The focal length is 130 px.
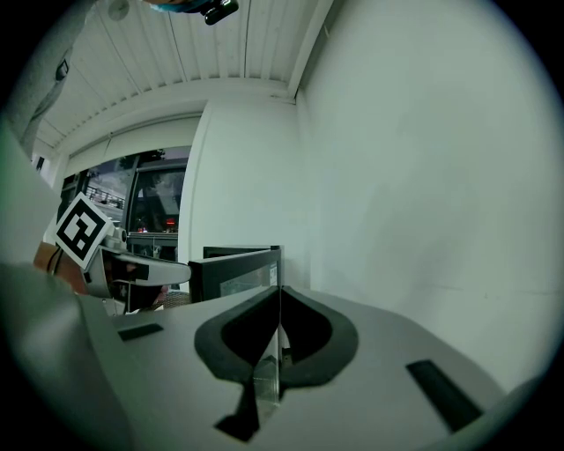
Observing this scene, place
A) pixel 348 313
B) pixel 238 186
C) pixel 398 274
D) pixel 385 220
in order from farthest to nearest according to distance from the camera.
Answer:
pixel 238 186, pixel 385 220, pixel 398 274, pixel 348 313

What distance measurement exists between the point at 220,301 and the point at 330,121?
104.4 centimetres

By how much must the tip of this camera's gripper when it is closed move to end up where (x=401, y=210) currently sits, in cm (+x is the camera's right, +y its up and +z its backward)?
(40.5, 9.2, -24.9)

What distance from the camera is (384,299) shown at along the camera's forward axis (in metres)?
0.387

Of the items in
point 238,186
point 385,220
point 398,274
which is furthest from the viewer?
point 238,186

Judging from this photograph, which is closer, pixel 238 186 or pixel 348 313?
pixel 348 313

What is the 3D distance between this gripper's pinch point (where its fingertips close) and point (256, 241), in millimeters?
900

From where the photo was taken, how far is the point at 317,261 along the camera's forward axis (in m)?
0.903

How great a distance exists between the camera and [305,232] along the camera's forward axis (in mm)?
1040

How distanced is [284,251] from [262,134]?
1.077m

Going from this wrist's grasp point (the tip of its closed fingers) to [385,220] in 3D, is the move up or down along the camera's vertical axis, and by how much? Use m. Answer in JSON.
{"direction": "up", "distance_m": 0.060}

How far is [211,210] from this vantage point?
95.7 cm

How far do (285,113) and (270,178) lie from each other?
2.718 ft

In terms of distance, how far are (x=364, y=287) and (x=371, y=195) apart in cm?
39.8

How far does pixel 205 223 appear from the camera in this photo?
0.938 meters

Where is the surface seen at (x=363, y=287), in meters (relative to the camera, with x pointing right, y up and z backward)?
(0.362, -0.290, -0.503)

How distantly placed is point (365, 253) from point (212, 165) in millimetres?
1232

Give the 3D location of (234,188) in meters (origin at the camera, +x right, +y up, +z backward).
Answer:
(-0.375, 0.268, -1.006)

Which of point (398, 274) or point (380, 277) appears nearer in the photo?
point (398, 274)

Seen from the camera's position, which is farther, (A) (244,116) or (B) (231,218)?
(A) (244,116)

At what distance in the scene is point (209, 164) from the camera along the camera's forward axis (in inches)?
39.27

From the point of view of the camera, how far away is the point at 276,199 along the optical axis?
104.9cm

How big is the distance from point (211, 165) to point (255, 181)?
16.38 inches

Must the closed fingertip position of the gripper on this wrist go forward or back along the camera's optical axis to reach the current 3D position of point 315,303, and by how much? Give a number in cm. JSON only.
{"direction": "back", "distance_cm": 2.9}

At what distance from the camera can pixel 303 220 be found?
1.064 metres

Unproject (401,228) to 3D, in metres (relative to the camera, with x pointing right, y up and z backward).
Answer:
(0.398, -0.020, -0.356)

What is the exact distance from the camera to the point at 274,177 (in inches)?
42.18
